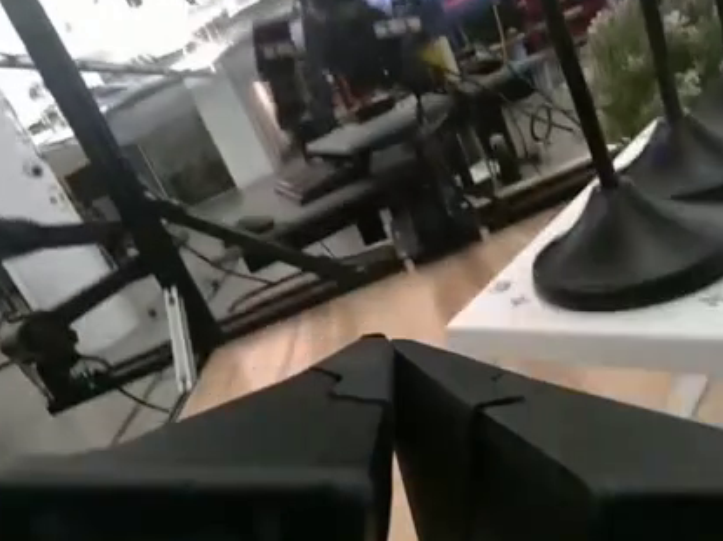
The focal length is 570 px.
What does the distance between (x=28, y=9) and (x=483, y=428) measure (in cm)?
82.2

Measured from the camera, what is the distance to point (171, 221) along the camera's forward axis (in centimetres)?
77.9

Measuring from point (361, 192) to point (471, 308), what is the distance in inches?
35.58

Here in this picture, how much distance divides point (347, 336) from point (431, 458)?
0.583m

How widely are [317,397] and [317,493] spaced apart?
0.031m

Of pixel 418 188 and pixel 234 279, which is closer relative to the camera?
pixel 418 188

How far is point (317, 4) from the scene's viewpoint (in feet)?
1.858

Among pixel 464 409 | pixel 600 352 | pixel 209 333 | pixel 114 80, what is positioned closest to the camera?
pixel 464 409

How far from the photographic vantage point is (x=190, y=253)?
82.8 centimetres

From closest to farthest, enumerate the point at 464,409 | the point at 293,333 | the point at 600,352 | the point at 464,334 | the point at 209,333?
1. the point at 464,409
2. the point at 600,352
3. the point at 464,334
4. the point at 293,333
5. the point at 209,333

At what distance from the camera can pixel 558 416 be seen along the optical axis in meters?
0.065

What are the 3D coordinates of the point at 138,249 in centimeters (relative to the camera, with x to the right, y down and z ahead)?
(-30.8, -2.9, 76.8)

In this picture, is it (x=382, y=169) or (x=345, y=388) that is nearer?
(x=345, y=388)

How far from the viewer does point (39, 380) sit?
859 mm

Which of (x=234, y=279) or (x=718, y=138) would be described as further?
(x=234, y=279)

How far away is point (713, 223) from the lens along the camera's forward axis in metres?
0.181

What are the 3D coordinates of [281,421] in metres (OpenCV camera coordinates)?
(-0.009, 0.016, 0.060)

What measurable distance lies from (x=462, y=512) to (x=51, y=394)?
947 millimetres

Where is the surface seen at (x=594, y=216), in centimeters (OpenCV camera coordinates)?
(7.8, -1.8, 19.1)

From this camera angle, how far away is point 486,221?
0.779 metres

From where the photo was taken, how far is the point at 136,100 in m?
3.950

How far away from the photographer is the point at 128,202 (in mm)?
749

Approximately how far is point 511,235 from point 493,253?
4.9cm
